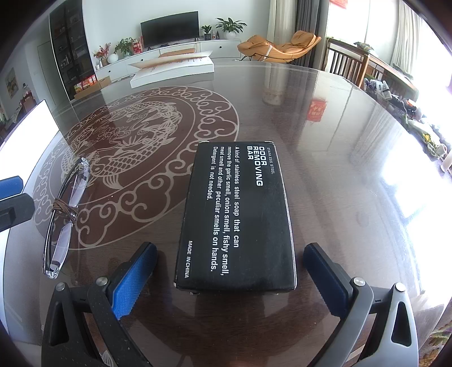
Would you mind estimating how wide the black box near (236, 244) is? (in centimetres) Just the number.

6

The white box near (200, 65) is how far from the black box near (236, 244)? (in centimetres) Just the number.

40

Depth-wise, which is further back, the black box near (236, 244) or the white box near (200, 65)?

white box

